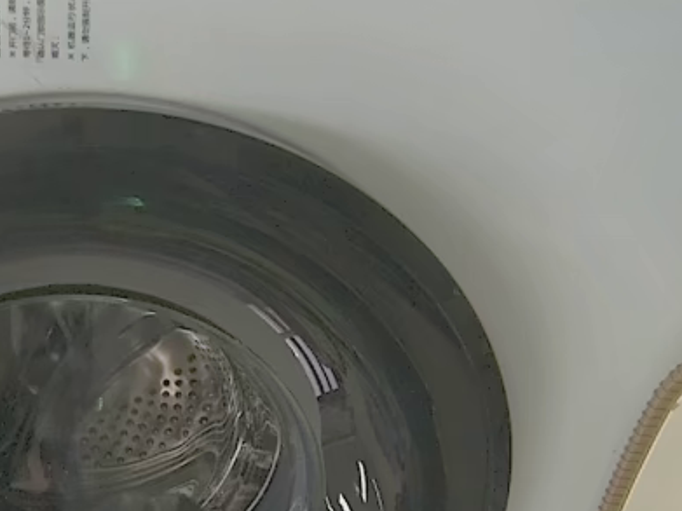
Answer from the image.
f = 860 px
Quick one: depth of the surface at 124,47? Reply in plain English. Approximately 38.5cm.
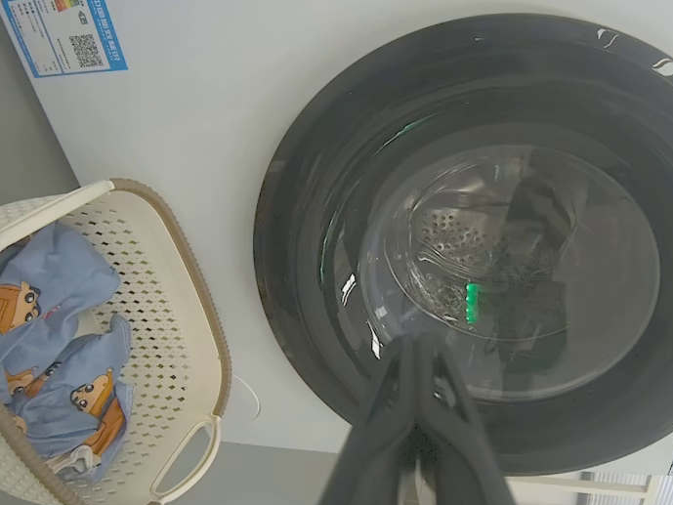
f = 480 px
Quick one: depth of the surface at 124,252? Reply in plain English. Approximately 54.3cm.
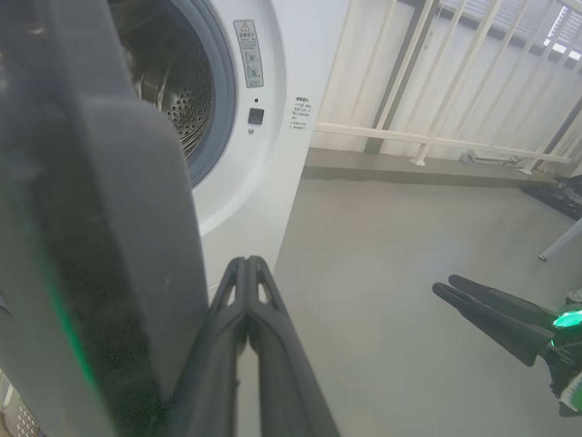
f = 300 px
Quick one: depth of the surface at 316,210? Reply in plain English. Approximately 120.6cm.
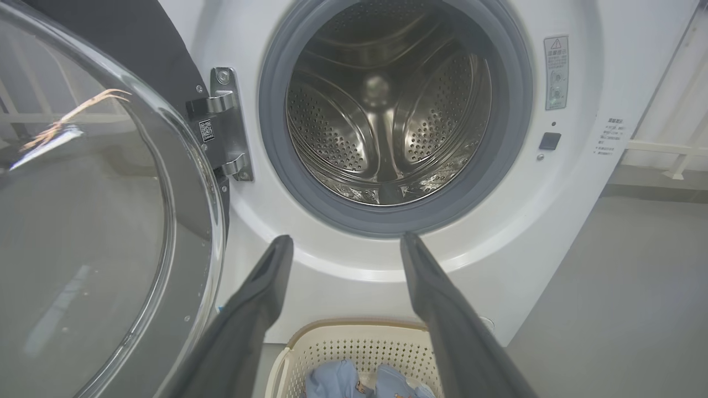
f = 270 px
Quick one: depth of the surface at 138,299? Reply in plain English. Approximately 24.3cm.
